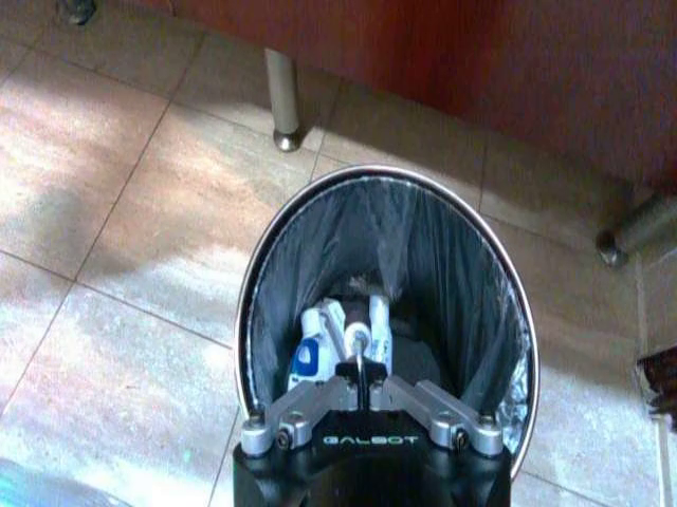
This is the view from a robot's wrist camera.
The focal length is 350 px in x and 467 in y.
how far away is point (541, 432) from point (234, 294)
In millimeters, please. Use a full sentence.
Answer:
Going straight from point (234, 294) to point (541, 432) covers 504 millimetres.
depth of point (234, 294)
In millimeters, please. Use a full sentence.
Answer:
Seen from the camera, point (234, 294) lies at a depth of 562 millimetres.
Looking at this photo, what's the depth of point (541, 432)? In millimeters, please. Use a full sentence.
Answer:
The camera is separated from point (541, 432) by 520 millimetres.
